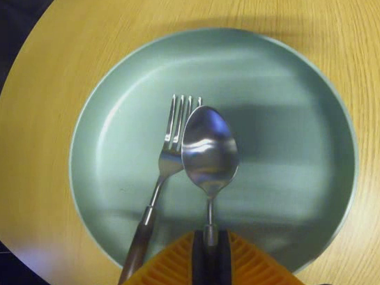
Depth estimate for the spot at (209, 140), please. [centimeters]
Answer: Approx. 14.3 centimetres.
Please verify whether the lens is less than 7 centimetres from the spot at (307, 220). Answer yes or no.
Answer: No.
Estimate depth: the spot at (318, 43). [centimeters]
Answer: Approx. 15.2 centimetres.
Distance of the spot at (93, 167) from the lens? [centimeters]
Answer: Approx. 18.6 centimetres.
